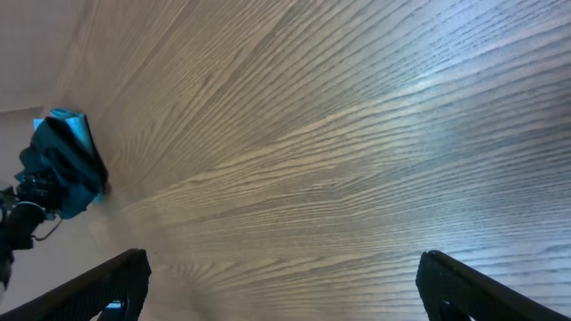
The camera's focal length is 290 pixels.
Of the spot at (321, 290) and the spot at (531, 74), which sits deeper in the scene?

spot at (321, 290)

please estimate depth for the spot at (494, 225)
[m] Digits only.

0.248

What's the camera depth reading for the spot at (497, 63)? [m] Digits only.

0.215

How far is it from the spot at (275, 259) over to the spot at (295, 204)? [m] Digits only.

0.112

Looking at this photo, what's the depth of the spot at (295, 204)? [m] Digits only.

0.377

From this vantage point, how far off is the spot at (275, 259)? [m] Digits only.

0.435

